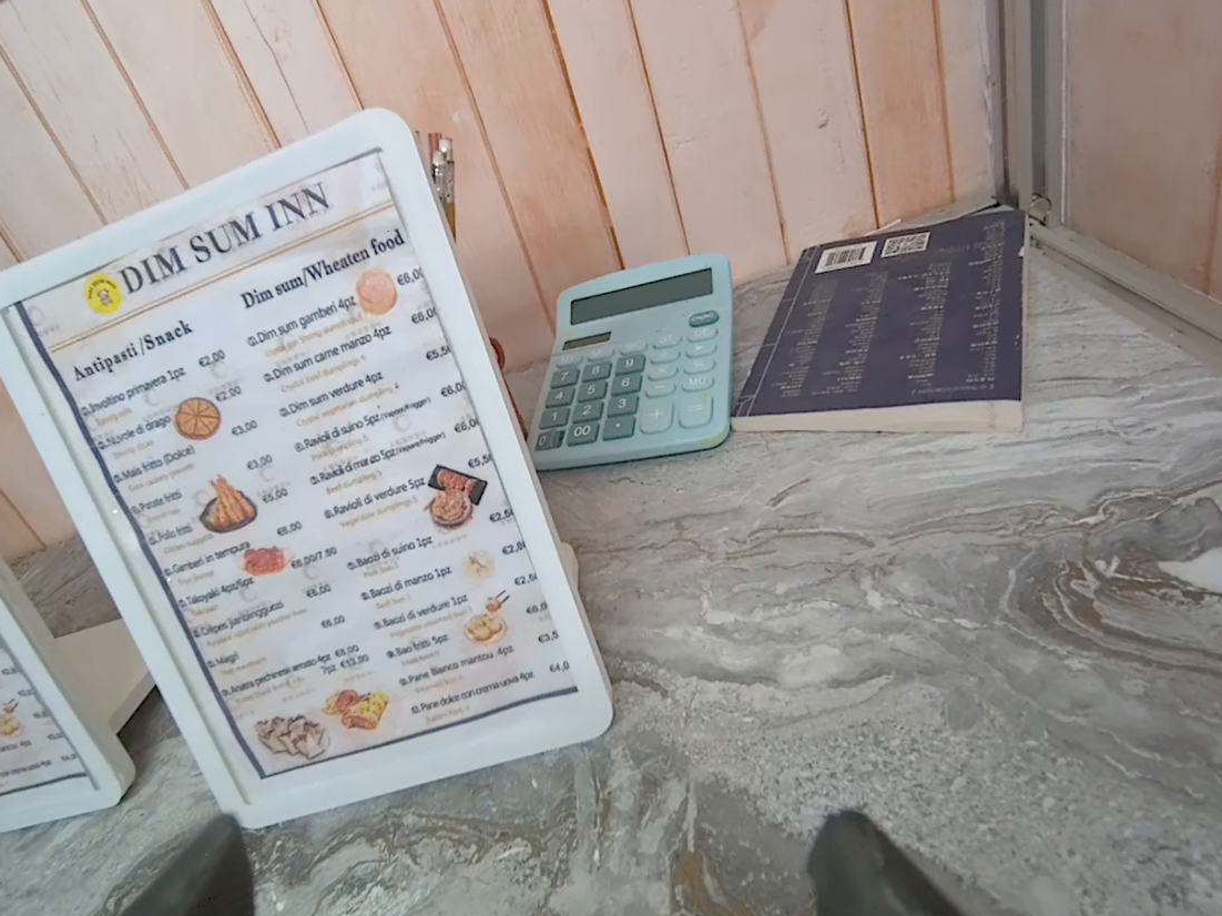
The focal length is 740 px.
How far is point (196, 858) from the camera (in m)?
0.09
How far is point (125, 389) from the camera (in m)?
0.27
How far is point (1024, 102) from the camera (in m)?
0.50
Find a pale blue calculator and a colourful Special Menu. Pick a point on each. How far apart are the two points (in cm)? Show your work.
Pale blue calculator: at (641, 356), depth: about 45.9 cm
Colourful Special Menu: at (265, 394), depth: about 27.3 cm
Offset across the image: about 16.5 cm
Depth offset = 45.9 - 27.3 = 18.6 cm
Distance = sqrt(offset across the image^2 + depth offset^2) = sqrt(16.5^2 + 18.6^2) = 24.9 cm
